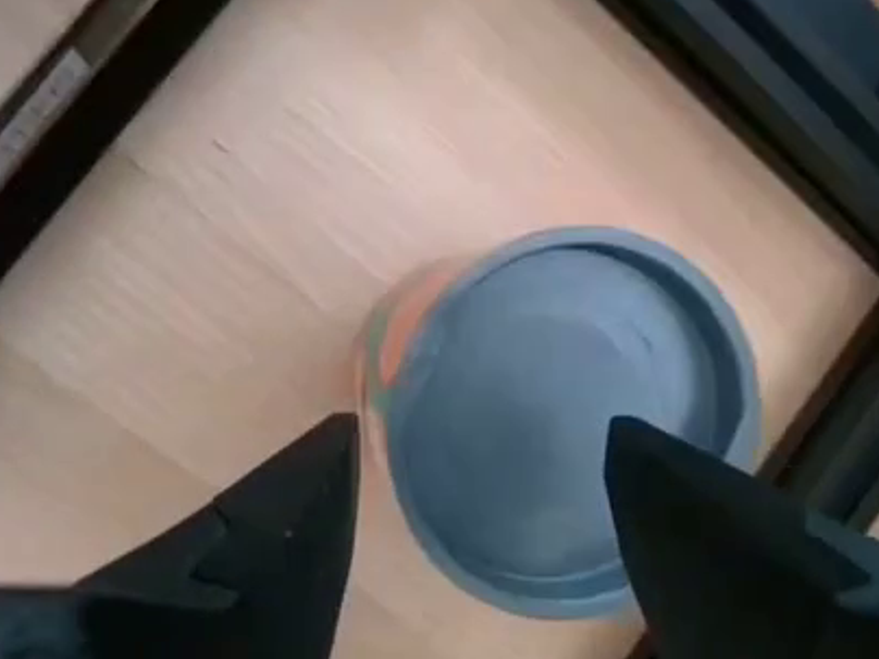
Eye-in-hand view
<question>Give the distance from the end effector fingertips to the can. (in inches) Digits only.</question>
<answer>0.7</answer>
